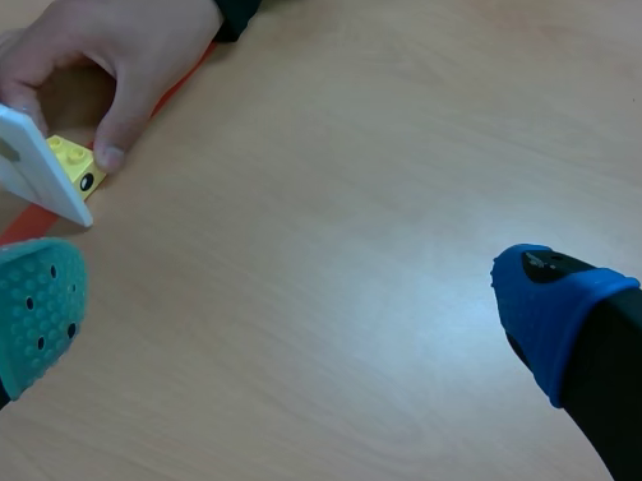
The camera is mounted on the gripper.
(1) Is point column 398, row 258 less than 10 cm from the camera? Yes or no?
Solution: No
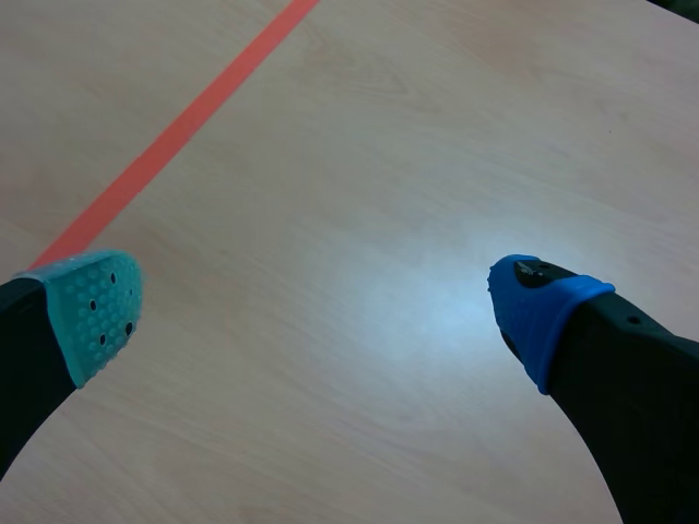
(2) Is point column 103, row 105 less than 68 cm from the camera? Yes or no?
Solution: Yes
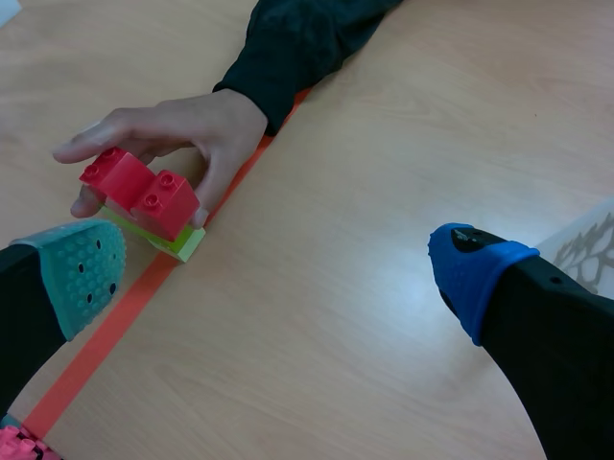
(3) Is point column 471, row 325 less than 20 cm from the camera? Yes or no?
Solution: Yes
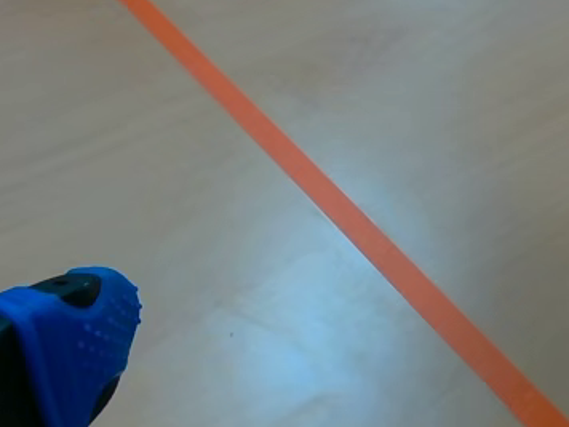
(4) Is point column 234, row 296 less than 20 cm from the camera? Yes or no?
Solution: No
